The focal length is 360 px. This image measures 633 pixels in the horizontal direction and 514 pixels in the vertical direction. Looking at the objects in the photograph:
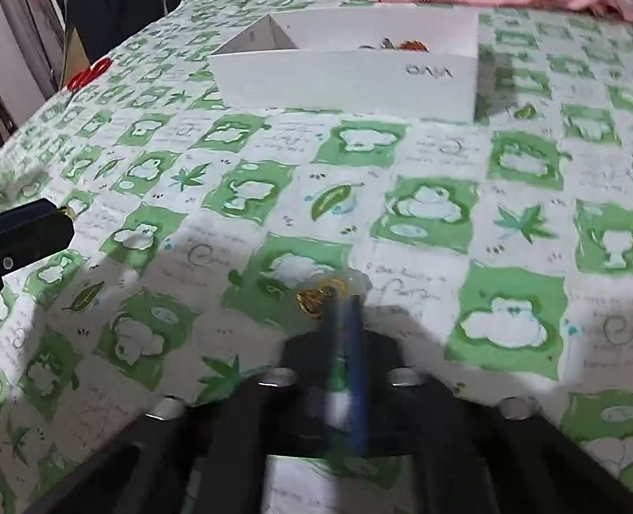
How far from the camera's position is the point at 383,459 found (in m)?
0.102

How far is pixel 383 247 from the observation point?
0.150m

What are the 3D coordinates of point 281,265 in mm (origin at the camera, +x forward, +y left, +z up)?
(155, 15, -4)

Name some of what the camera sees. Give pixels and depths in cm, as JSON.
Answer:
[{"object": "small pale pendant", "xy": [356, 282], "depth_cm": 14.3}]

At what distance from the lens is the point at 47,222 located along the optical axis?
0.412 feet

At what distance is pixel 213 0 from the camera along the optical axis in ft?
1.791

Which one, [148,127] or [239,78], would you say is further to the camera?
[148,127]

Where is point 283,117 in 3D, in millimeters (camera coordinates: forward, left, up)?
(229, 24, 94)

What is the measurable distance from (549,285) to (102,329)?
0.657ft

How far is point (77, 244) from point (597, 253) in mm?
285

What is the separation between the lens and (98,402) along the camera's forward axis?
0.127 m

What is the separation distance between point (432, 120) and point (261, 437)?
195 millimetres

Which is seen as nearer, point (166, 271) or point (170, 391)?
point (170, 391)

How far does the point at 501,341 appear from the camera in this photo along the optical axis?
0.377 ft

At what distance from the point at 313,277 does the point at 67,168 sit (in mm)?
260

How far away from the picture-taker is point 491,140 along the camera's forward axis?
0.175 m

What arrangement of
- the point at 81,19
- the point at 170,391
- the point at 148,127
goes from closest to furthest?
the point at 170,391 < the point at 148,127 < the point at 81,19

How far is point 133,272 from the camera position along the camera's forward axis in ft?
0.551
